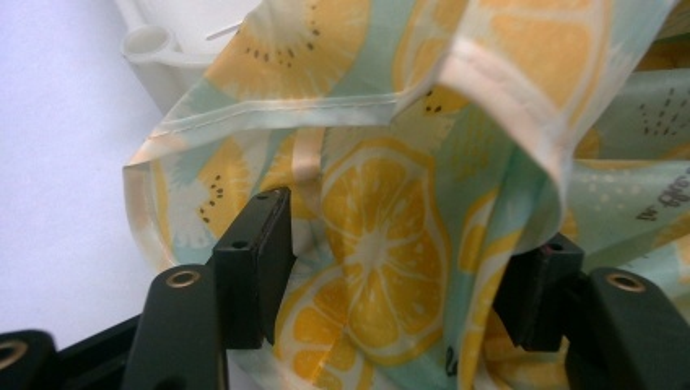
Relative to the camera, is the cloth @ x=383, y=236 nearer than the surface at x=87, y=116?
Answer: Yes
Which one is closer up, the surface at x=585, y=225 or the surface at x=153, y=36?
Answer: surface at x=585, y=225
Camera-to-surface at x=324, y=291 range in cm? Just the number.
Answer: 7.8
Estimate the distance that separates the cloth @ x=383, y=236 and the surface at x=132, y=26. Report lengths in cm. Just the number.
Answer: 9.9
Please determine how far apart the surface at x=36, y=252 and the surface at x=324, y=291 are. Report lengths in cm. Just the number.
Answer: 9.6
